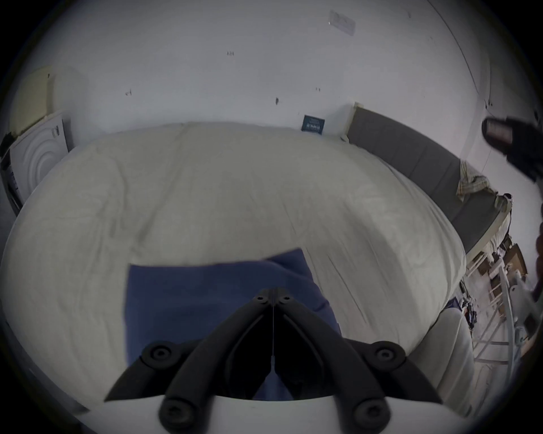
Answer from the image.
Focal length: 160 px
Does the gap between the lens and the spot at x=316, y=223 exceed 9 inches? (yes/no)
Yes.
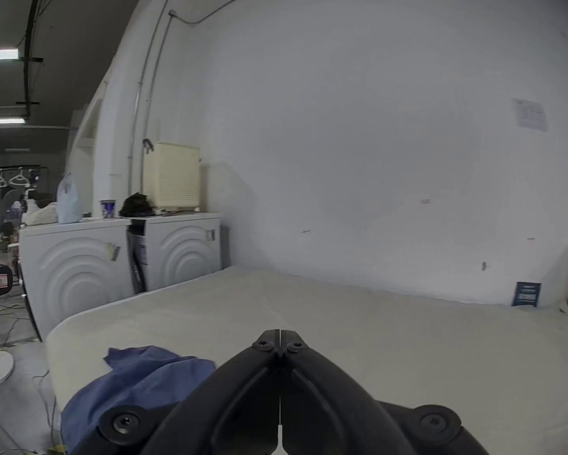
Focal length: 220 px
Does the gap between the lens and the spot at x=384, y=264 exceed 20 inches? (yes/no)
Yes.
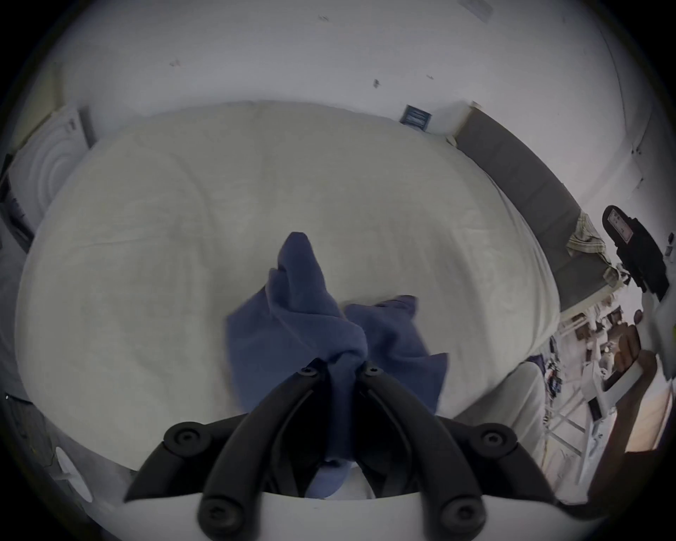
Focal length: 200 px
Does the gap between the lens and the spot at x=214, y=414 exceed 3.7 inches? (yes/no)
Yes.
